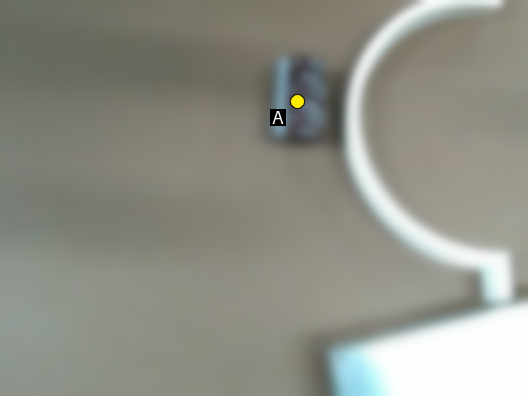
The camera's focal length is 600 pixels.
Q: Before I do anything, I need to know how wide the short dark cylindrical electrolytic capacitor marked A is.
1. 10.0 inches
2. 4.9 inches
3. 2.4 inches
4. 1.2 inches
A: 4
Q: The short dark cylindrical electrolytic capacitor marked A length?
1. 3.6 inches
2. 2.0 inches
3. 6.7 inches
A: 2
